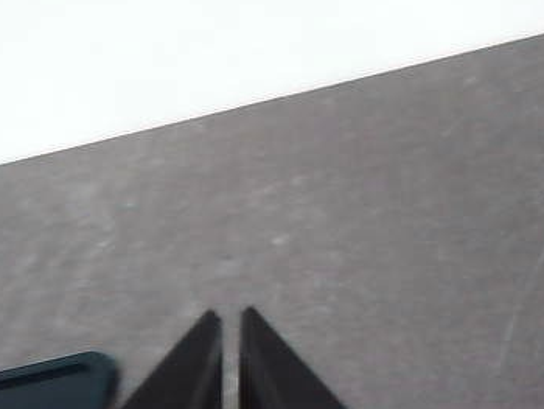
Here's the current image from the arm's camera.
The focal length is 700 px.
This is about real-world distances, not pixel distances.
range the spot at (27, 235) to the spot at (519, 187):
41.3 cm
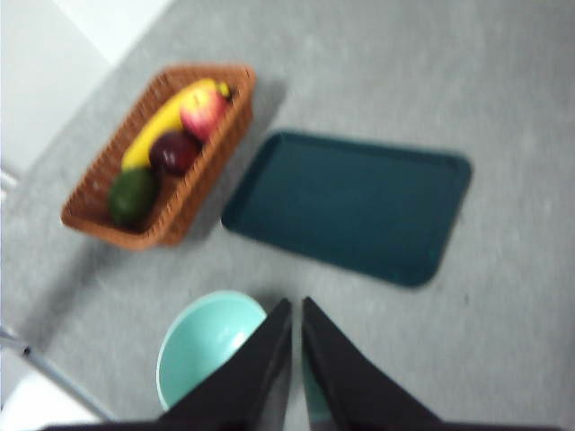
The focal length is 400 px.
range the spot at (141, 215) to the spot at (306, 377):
48.6 cm
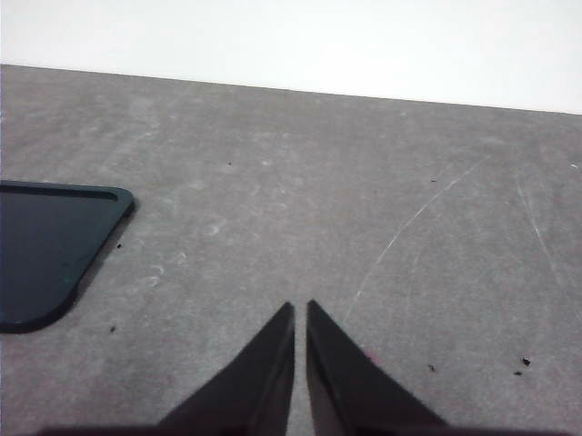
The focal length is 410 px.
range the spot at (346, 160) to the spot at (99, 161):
27.3 cm
